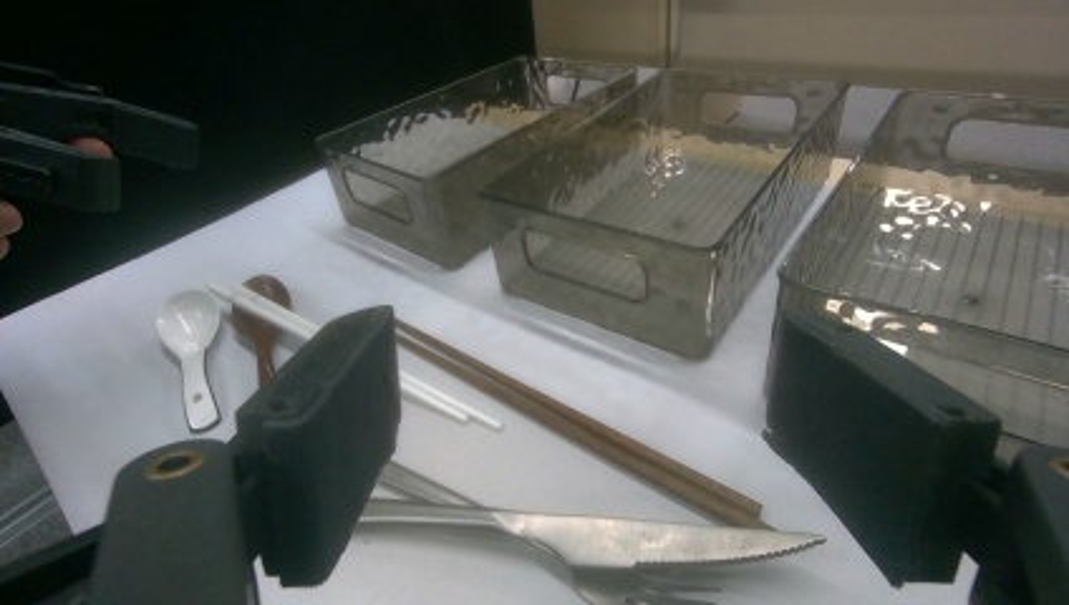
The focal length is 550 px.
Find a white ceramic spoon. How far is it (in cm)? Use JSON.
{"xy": [187, 318], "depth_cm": 39.0}
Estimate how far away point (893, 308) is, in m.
0.210
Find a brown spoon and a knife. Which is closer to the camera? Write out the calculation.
Brown spoon: at (253, 328), depth ~ 37.0 cm
Knife: at (591, 540), depth ~ 21.7 cm
Depths: 21.7 < 37.0
Closer: knife
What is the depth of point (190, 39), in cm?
68.1
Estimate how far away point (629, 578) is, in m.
0.208
